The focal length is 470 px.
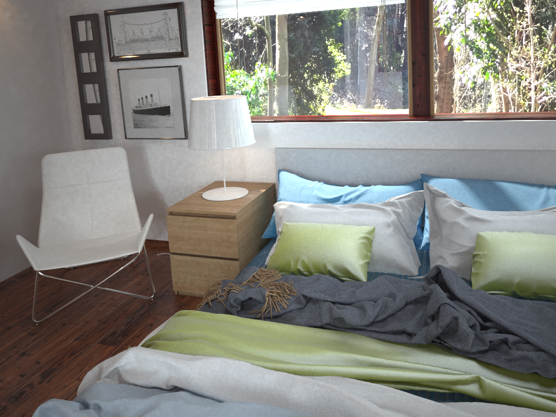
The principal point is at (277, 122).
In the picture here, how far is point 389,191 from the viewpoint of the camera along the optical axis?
261cm

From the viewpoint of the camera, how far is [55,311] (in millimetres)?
2470

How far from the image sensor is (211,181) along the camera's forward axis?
3.25 meters

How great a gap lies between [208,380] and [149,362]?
204 millimetres

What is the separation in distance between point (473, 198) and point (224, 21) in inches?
74.7

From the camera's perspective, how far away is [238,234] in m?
2.53

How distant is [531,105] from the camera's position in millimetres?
2650

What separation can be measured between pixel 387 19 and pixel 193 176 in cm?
166

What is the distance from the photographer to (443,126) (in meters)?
2.69

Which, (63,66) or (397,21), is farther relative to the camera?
(63,66)

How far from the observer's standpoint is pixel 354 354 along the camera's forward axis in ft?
4.80

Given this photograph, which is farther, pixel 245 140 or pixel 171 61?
pixel 171 61

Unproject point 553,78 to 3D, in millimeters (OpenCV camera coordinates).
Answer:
(1507, -242, 2597)

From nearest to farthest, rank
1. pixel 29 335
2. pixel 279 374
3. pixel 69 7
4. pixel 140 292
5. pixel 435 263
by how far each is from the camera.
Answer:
1. pixel 279 374
2. pixel 435 263
3. pixel 29 335
4. pixel 140 292
5. pixel 69 7

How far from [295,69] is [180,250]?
1319 mm

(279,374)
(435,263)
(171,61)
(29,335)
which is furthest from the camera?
(171,61)

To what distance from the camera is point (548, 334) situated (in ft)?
4.63

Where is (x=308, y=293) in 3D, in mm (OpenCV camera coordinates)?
(111, 631, 1749)

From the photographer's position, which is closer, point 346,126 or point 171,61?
point 346,126

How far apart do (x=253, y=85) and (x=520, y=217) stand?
178cm

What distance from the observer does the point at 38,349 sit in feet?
7.40

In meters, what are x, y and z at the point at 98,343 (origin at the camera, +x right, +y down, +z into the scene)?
(-0.86, 1.06, 2.27)

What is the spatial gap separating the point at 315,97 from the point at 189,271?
1.31 meters
